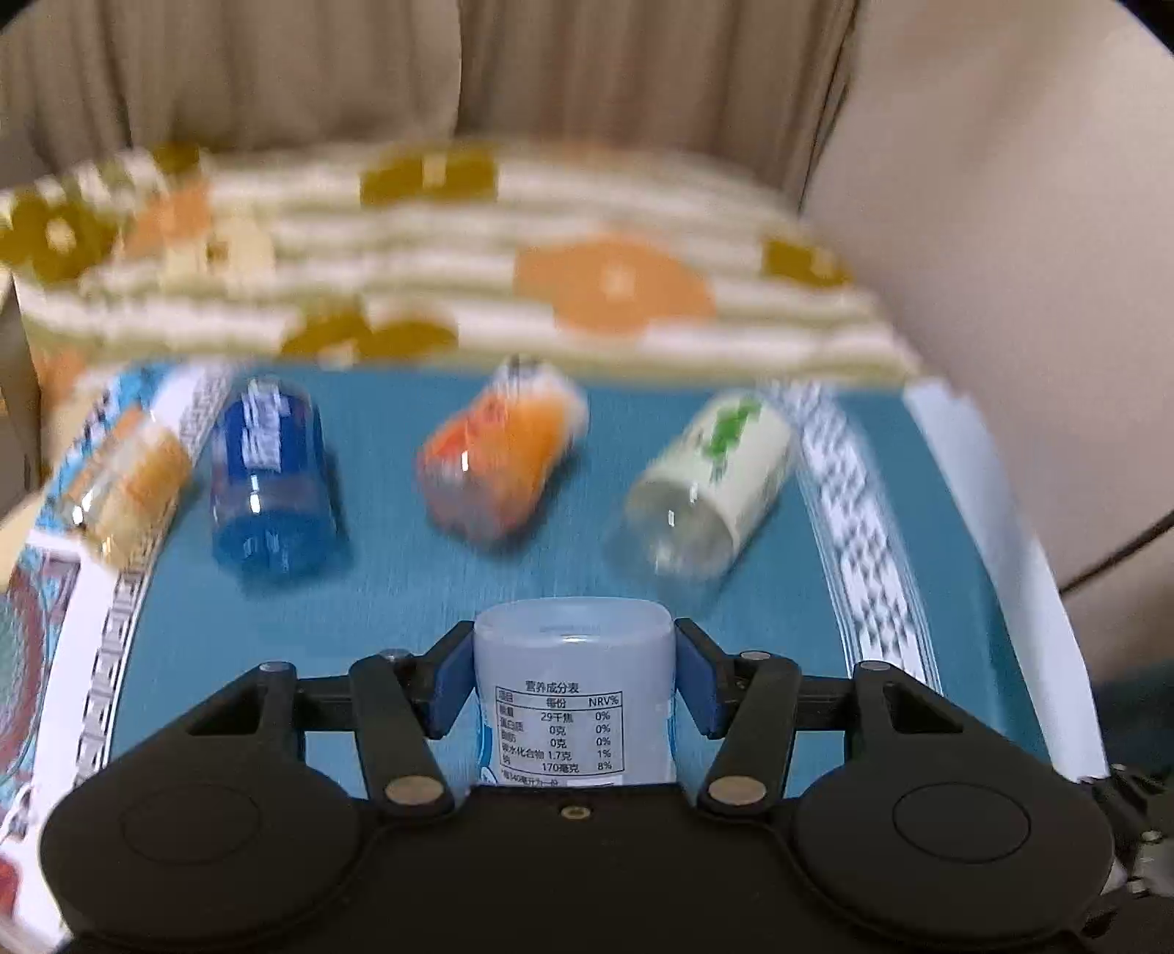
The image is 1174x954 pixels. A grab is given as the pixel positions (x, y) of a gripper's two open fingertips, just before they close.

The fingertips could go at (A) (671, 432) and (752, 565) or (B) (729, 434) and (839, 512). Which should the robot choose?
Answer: A

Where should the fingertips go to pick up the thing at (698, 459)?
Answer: [[660, 443], [777, 530]]

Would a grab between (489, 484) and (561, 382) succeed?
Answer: No

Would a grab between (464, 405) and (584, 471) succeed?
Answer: Yes

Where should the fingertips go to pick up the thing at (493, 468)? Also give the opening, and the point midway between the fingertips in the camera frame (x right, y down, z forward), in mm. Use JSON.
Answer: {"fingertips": [[407, 460], [580, 477]], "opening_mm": 90, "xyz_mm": [-42, -21, 277]}

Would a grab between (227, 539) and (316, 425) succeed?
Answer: No

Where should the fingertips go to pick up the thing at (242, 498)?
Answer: [[205, 499], [345, 461]]

